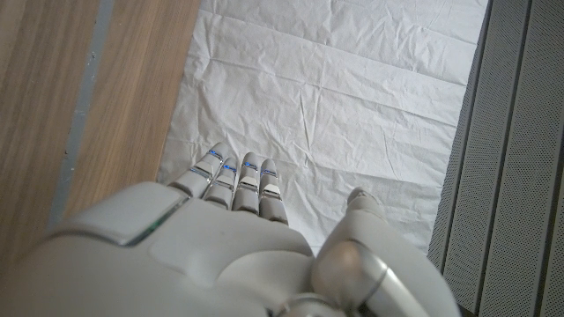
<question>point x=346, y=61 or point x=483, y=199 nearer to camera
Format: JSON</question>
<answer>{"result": "point x=346, y=61"}</answer>
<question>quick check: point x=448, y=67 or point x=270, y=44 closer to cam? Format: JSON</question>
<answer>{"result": "point x=270, y=44"}</answer>
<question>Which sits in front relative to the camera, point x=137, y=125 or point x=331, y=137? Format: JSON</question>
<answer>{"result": "point x=137, y=125"}</answer>
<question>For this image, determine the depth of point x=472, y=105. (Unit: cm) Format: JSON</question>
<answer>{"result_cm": 126.4}</answer>
